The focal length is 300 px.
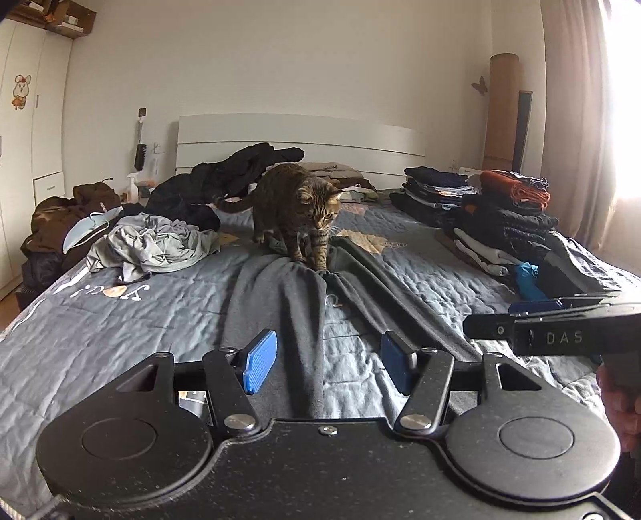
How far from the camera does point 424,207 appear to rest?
4.544 ft

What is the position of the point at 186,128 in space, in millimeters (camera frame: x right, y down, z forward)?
(-919, -880, 1653)

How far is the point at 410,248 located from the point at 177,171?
5.159 feet

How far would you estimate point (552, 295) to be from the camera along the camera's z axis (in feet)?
1.994

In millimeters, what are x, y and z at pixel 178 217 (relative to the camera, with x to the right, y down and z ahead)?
(-480, -149, 871)

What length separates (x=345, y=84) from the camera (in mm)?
1762

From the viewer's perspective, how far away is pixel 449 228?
108.5 centimetres

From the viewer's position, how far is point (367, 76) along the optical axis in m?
1.761

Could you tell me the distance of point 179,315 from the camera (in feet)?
1.695

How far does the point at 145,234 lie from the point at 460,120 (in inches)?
87.31

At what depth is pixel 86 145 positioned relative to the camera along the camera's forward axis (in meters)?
1.578

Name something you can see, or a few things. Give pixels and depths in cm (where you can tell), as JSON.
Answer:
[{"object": "crumpled grey garment", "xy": [152, 244], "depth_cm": 66.4}, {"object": "tabby cat", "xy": [299, 212]}]

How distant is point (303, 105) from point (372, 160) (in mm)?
595

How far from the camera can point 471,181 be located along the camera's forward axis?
137.0cm

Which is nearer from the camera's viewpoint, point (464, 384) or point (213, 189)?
point (464, 384)

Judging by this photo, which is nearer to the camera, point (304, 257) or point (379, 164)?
point (304, 257)

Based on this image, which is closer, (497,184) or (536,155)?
(497,184)

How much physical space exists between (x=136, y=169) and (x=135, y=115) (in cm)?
40.3
